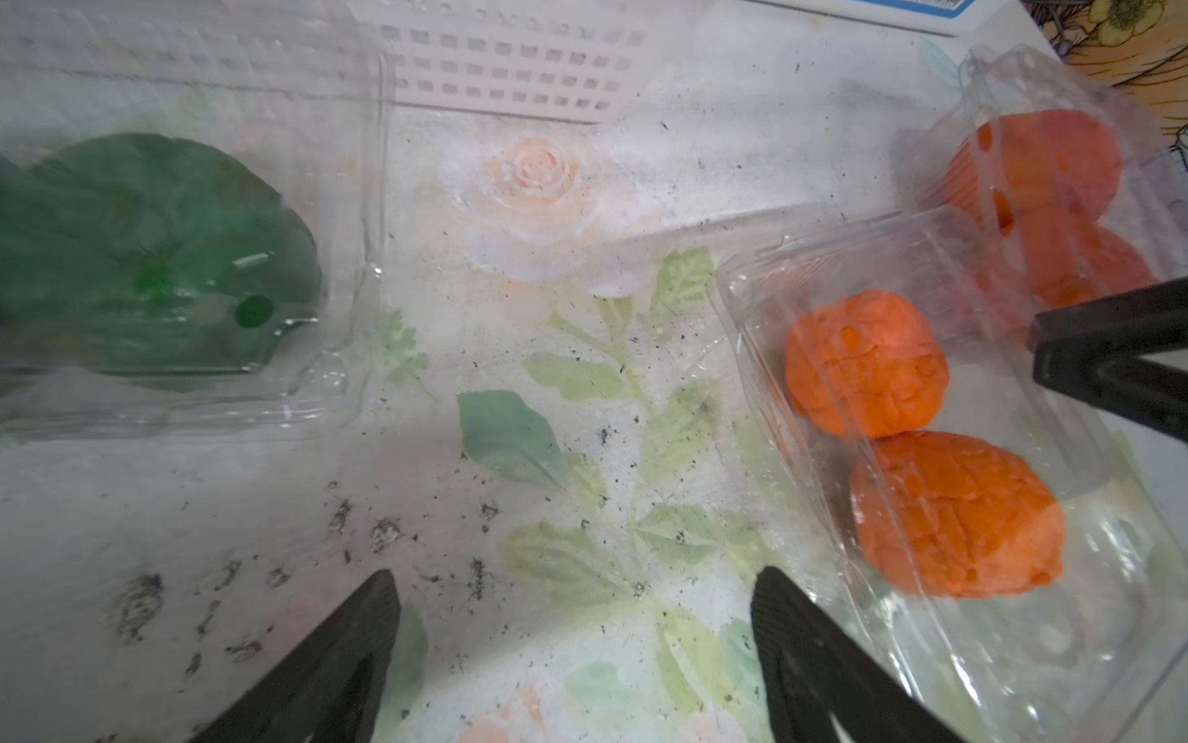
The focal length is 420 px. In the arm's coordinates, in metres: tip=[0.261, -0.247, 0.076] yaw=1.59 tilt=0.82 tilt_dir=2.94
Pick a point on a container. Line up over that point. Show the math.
Container: at (1041, 664)
Where the gripper would land: (539, 562)
Error right in the picture ≈ 0.239 m
Error up in the picture ≈ -0.048 m
Picture right, in the arm's axes = (cos(yaw), sin(yaw)) = (cos(1.59), sin(1.59)) = (-0.019, 1.000)
Picture up, in the arm's axes = (-sin(yaw), cos(yaw)) = (-1.000, -0.019)
Move = error right · picture right + error up · picture up = 0.239 · (-0.019, 1.000) + (-0.048) · (-1.000, -0.019) = (0.043, 0.240) m
Goal = tip + move = (0.261, -0.247) + (0.043, 0.240) = (0.304, -0.007) m
Length of the move = √(0.043² + 0.240²) = 0.244 m
Lined up already (within 0.02 m)? 0.244 ≥ 0.02, so no
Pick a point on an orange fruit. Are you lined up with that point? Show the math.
Orange fruit: at (979, 517)
Where the gripper would land: (539, 562)
Error right in the picture ≈ 0.150 m
Error up in the picture ≈ 0.014 m
Picture right, in the arm's axes = (cos(yaw), sin(yaw)) = (cos(1.59), sin(1.59)) = (-0.019, 1.000)
Picture up, in the arm's axes = (-sin(yaw), cos(yaw)) = (-1.000, -0.019)
Move = error right · picture right + error up · picture up = 0.150 · (-0.019, 1.000) + 0.014 · (-1.000, -0.019) = (-0.017, 0.150) m
Goal = tip + move = (0.261, -0.247) + (-0.017, 0.150) = (0.244, -0.097) m
Length of the move = √((-0.017)² + 0.150²) = 0.151 m
Lined up (within 0.02 m)? 0.151 ≥ 0.02, so no
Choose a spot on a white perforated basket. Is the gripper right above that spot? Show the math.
White perforated basket: at (529, 57)
Where the gripper would land: (539, 562)
Error right in the picture ≈ -0.017 m
Error up in the picture ≈ 0.182 m
Picture right, in the arm's axes = (cos(yaw), sin(yaw)) = (cos(1.59), sin(1.59)) = (-0.019, 1.000)
Picture up, in the arm's axes = (-sin(yaw), cos(yaw)) = (-1.000, -0.019)
Move = error right · picture right + error up · picture up = -0.017 · (-0.019, 1.000) + 0.182 · (-1.000, -0.019) = (-0.182, -0.020) m
Goal = tip + move = (0.261, -0.247) + (-0.182, -0.020) = (0.079, -0.267) m
Length of the move = √((-0.182)² + (-0.020)²) = 0.183 m
Lined up (within 0.02 m)? 0.183 ≥ 0.02, so no
